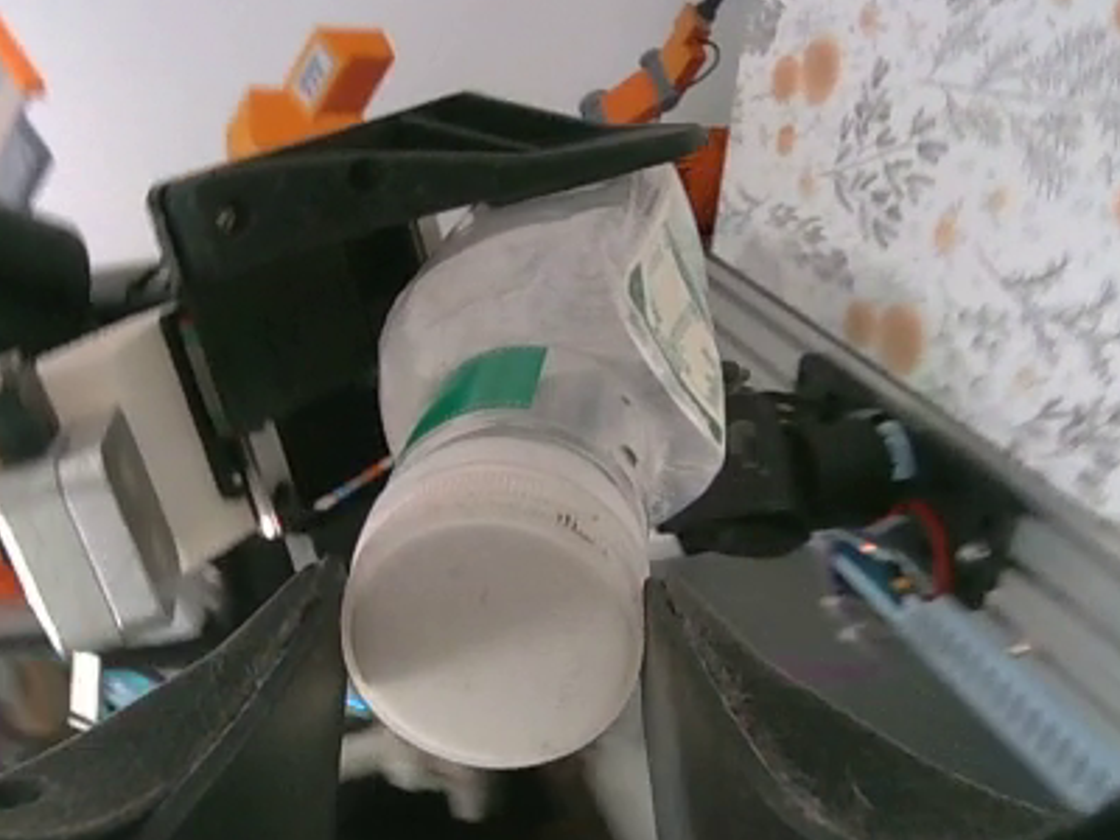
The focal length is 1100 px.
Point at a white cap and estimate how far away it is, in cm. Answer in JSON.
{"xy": [497, 564], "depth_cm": 13.6}
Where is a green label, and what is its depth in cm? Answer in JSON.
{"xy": [497, 379], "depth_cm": 18.1}
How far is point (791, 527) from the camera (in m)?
0.575
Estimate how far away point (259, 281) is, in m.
0.262
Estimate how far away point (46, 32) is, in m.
0.693
